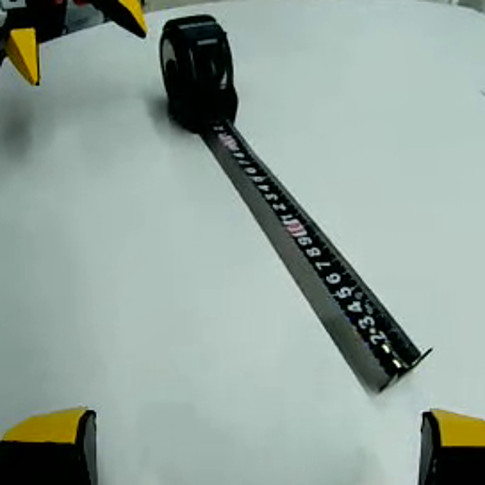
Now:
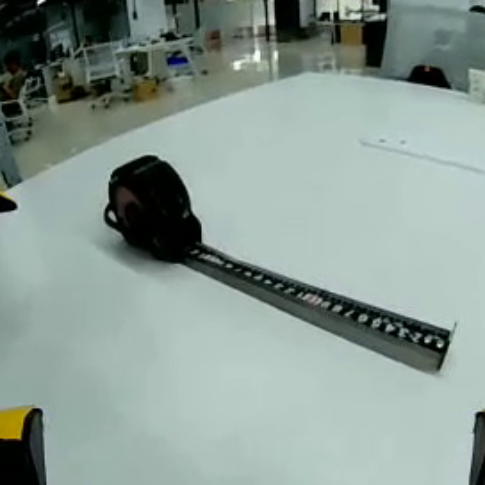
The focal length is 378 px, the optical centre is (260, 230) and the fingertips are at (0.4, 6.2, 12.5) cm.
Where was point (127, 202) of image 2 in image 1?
[169, 57]
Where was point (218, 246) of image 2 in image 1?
[244, 132]
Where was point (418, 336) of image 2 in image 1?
[380, 336]
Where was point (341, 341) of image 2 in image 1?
[298, 293]
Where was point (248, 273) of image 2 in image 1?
[253, 170]
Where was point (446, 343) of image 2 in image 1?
[407, 366]
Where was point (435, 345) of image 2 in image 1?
[392, 361]
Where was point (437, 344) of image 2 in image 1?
[394, 361]
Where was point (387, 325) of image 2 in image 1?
[355, 302]
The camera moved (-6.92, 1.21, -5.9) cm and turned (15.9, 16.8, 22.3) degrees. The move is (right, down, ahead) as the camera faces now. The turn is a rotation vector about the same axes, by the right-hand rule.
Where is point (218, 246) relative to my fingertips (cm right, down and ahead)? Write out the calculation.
In image 1: (244, 132)
Lens distortion: small
Without the rotation = (244, 132) rotated by (-15.9, -16.8, -22.3) degrees = (115, 270)
Disparity in x = 115 - 218 = -103 px
Pixels from centre = 115 - 260 = -145 px
Depth = (focal length × move right - pixels from centre × move ahead) / disparity = (378 × (-6.92) - (-145) × (-5.9)) / (-103) = (-2615.76 - 855.5) / (-103) = -3471.26 / (-103) = 33.7 cm
Right of the camera = (x - centre x) × depth / focal length = (218 - 260) × 33.7 / 378 = -3.7 cm
Down from the camera = (y - centre y) × depth / focal length = (246 - 230) × 33.7 / 378 = 1.4 cm
Offset = (right, down, depth) - fingertips = (-3.7, 1.4, 33.7) - (0.4, 6.2, 12.5) = (-4.1, -4.8, 21.2) cm
Between the fingers? no
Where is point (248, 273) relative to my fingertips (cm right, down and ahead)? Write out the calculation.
In image 1: (253, 170)
Lens distortion: small
Without the rotation = (253, 170) rotated by (-15.9, -16.8, -22.3) degrees = (138, 303)
Disparity in x = 138 - 248 = -110 px
Pixels from centre = 138 - 260 = -122 px
Depth = (focal length × move right - pixels from centre × move ahead) / disparity = (378 × (-6.92) - (-122) × (-5.9)) / (-110) = (-2615.76 - 719.8) / (-110) = -3335.56 / (-110) = 30.3 cm
Right of the camera = (x - centre x) × depth / focal length = (248 - 260) × 30.3 / 378 = -1.0 cm
Down from the camera = (y - centre y) × depth / focal length = (273 - 230) × 30.3 / 378 = 3.4 cm
Offset = (right, down, depth) - fingertips = (-1.0, 3.4, 30.3) - (0.4, 6.2, 12.5) = (-1.4, -2.8, 17.8) cm
Between the fingers? no
